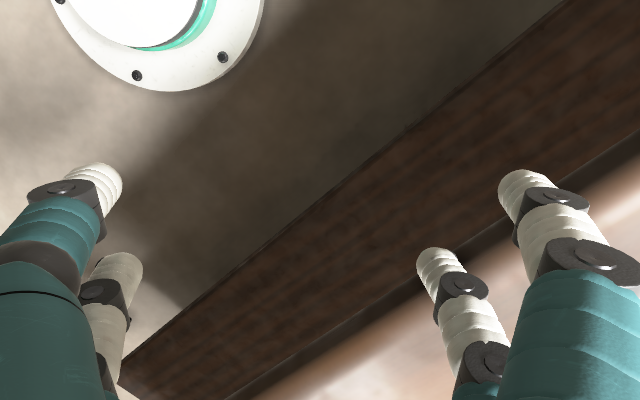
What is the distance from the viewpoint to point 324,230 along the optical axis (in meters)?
0.753

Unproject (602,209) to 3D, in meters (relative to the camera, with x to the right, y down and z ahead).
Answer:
(0.103, 0.003, 0.131)

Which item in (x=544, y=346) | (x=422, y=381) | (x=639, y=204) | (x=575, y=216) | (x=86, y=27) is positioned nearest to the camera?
(x=544, y=346)

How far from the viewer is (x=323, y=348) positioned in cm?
17.9

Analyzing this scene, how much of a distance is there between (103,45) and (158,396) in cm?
91.4

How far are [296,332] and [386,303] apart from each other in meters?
0.759

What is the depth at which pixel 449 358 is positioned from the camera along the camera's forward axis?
10.7cm

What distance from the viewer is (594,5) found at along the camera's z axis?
22.22 inches

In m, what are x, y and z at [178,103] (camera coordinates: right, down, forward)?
(-0.362, -0.247, 0.923)

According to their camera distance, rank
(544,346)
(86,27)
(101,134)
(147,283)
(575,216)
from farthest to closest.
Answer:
(147,283) → (101,134) → (86,27) → (575,216) → (544,346)

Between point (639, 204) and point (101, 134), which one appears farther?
point (101, 134)

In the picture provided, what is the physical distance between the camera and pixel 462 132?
0.655m

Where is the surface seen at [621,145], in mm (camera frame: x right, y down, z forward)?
(115, -21, 137)

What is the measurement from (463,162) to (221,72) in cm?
57.3

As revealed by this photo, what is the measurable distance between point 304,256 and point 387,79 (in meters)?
0.467

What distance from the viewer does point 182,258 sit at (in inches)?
43.96

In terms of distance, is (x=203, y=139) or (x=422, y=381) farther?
(x=203, y=139)

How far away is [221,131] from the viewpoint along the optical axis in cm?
94.6

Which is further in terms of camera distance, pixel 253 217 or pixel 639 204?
pixel 253 217

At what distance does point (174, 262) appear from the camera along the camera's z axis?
1.124 m

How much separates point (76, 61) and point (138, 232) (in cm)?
48.5

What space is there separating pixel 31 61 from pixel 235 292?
2.529 feet

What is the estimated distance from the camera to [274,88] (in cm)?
89.4
